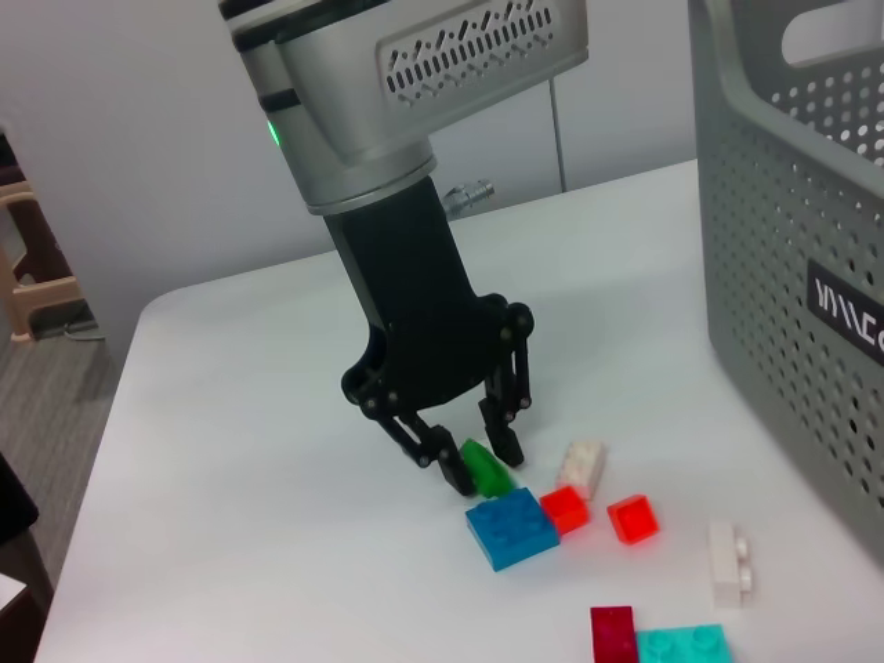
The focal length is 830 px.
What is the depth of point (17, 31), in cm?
57.0
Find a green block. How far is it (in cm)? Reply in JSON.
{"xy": [492, 479], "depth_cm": 39.2}
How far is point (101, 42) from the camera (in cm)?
58.1
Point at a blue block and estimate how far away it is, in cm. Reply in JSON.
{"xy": [511, 525], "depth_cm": 36.5}
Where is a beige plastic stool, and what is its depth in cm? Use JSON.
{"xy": [57, 286], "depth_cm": 218.8}
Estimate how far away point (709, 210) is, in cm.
39.4
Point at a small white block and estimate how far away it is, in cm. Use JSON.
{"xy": [584, 456], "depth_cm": 39.3}
